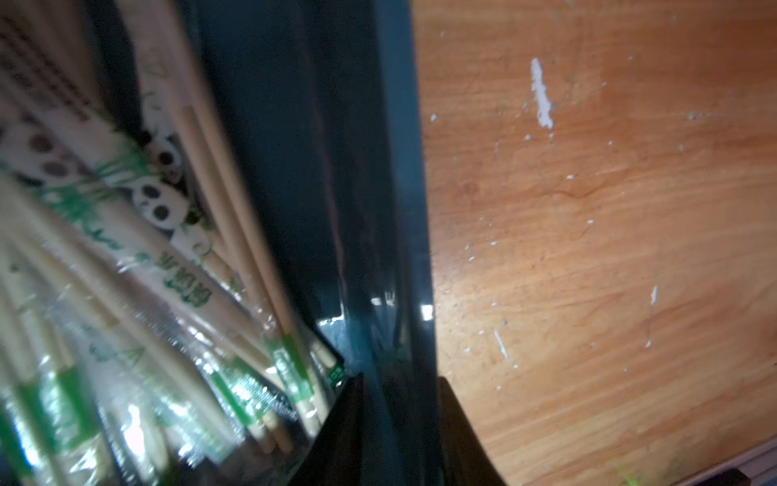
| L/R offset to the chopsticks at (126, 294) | left: 3.4 inches |
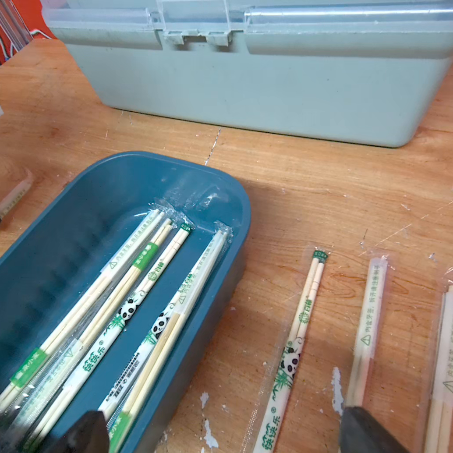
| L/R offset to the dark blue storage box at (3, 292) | left: 6.8 inches |
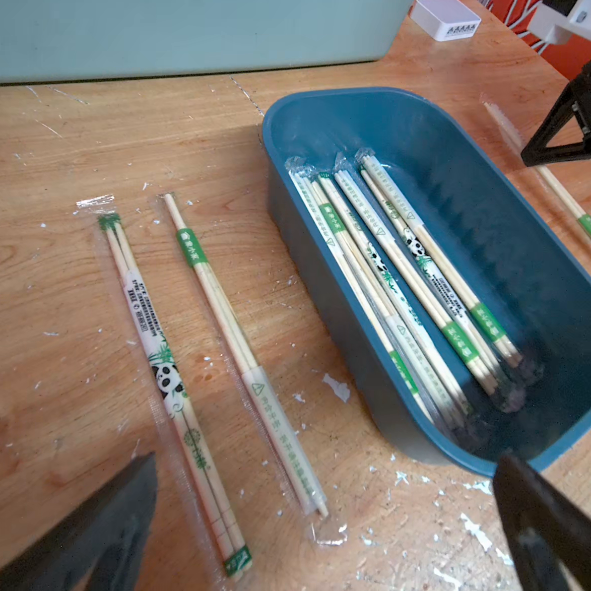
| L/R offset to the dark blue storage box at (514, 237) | right: 5.6 inches |
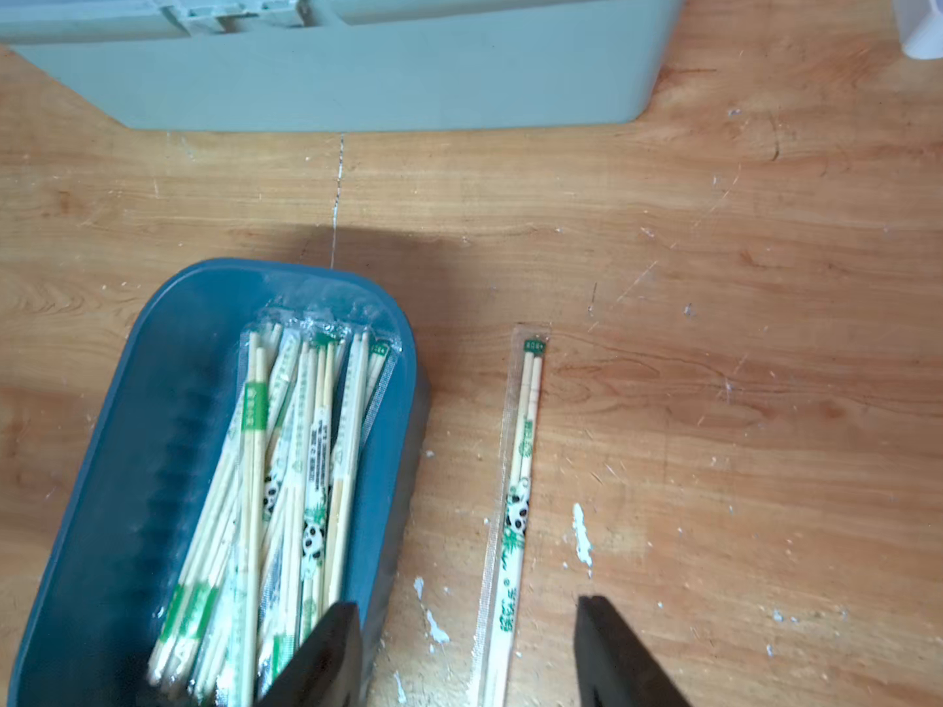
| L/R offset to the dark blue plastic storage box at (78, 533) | left: 7.9 inches |
